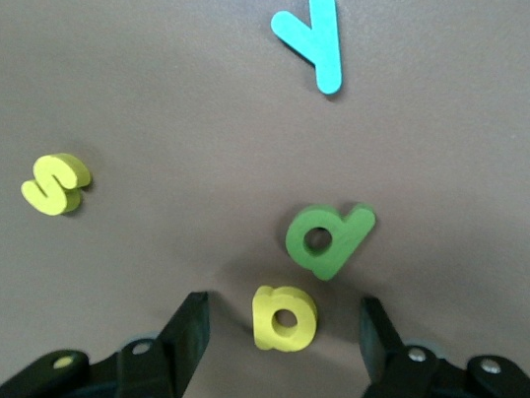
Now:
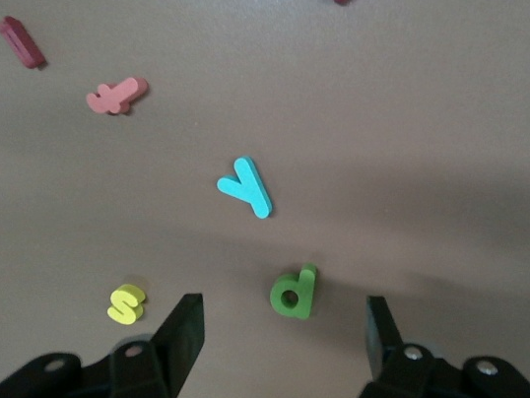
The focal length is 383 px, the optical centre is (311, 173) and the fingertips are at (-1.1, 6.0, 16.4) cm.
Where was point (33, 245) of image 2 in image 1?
out of view
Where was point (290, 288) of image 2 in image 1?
[327, 227]
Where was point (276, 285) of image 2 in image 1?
[306, 213]
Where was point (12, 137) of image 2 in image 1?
out of view
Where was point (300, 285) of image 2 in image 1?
[346, 228]
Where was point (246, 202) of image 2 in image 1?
[309, 61]
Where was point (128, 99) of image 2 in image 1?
out of view
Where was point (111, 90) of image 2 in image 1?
out of view
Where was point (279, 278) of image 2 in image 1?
[315, 205]
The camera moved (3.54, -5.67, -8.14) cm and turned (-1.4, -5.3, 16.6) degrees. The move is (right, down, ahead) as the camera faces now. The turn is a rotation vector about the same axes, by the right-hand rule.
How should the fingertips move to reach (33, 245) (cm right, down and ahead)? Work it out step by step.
Same point in image 1: out of view, so can't triangulate
Depth ≈ 25.3 cm
Right of the camera ≈ -18.7 cm
Down from the camera ≈ 4.8 cm
From the fingertips = (right, down, depth) - fingertips = (-18.7, 4.8, 25.3) - (-1.1, 6.0, 16.4) = (-17.6, -1.2, 8.9) cm
Is that point where the fingertips would close? no
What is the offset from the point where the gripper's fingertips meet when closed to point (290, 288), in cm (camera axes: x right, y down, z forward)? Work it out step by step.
Same point in image 1: (327, 227)
Lens distortion: small
Without the rotation = (327, 227) rotated by (1.4, 5.3, -16.6) degrees = (376, 206)
Disparity in x = 376 - 290 = 86 px
Pixels from centre = 376 - 311 = 65 px
Depth = (focal length · move right - pixels from centre · move ahead) / disparity = (383 · 3.54 - 65 · (-8.14)) / 86 = (1355.82 - (-529.1)) / 86 = 1884.92 / 86 = 21.9 cm
Right of the camera = (x - centre x) · depth / focal length = (290 - 311) · 21.9 / 383 = -1.2 cm
Down from the camera = (y - centre y) · depth / focal length = (288 - 173) · 21.9 / 383 = 6.6 cm
From the fingertips = (right, down, depth) - fingertips = (-1.2, 6.6, 21.9) - (-1.1, 6.0, 16.4) = (-0.1, 0.6, 5.5) cm
Is that point where the fingertips would close? no
